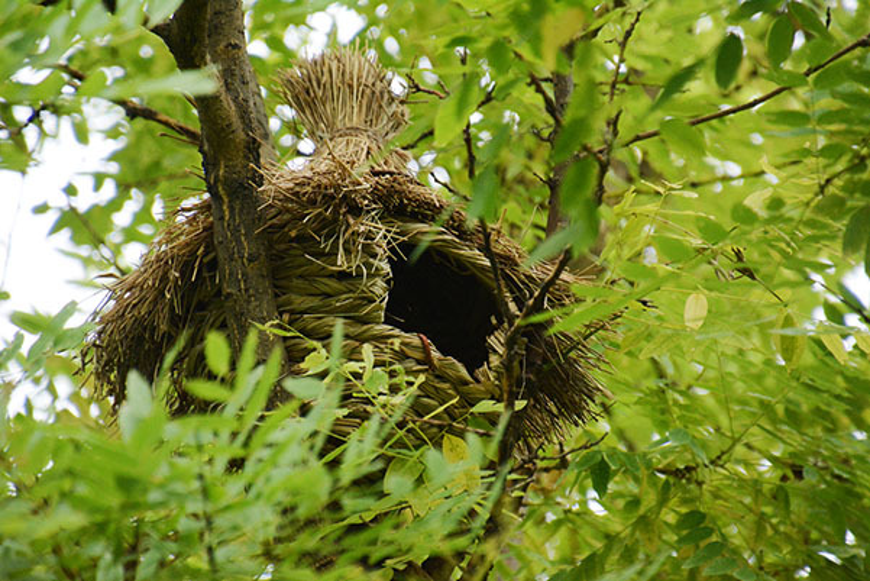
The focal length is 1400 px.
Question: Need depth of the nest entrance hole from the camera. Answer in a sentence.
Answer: The nest entrance hole lies at roughly 1167 mm from the camera.

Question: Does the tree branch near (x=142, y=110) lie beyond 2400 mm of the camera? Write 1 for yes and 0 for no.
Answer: 0

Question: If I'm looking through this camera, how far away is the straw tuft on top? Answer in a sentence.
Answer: The camera is separated from the straw tuft on top by 1149 mm.

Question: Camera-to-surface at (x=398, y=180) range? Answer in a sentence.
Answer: The depth at the surface at (x=398, y=180) is 1043 mm.

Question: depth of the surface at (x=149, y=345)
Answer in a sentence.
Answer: The surface at (x=149, y=345) lies at roughly 1046 mm from the camera.

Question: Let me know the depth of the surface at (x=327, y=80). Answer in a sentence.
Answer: The range from the camera to the surface at (x=327, y=80) is 1151 mm.

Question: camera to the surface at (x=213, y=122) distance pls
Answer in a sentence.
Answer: The distance from the camera to the surface at (x=213, y=122) is 1008 mm.

